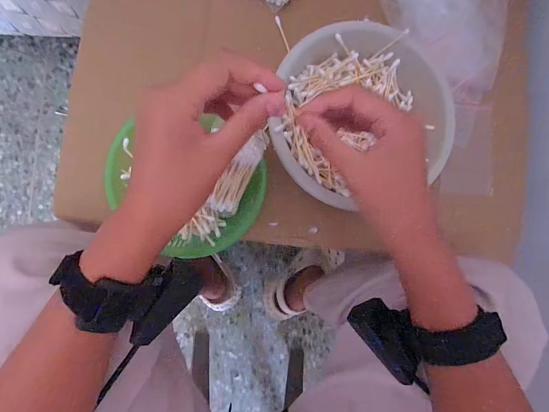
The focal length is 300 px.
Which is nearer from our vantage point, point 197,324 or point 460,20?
point 460,20

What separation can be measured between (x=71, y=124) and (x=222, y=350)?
62.8cm

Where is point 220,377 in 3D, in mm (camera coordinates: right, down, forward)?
(-136, 431, 749)

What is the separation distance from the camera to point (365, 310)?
10.80 inches

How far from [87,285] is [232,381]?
2.250 feet

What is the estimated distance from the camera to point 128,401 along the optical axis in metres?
0.344

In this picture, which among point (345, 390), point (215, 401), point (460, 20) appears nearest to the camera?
point (345, 390)

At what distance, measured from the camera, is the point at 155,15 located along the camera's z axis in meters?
0.367

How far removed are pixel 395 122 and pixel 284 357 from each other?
2.383 feet

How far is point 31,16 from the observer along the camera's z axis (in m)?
0.647

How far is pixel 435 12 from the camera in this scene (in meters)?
0.385

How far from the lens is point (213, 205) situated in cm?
31.3

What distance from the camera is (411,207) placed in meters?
0.224

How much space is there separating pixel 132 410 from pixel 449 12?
2.030 feet

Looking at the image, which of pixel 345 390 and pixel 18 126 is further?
pixel 18 126

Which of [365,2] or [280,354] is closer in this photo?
[365,2]

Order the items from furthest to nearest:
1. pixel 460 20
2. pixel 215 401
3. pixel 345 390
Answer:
pixel 215 401
pixel 460 20
pixel 345 390

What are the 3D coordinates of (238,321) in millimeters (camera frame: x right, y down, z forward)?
(-93, 297, 769)

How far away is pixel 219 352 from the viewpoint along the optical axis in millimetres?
755

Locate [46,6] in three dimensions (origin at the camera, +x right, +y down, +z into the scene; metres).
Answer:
(-0.480, -0.420, 0.627)

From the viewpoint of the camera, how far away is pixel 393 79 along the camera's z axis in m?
0.349

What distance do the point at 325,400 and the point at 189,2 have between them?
516 millimetres

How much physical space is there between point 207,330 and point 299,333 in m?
0.238
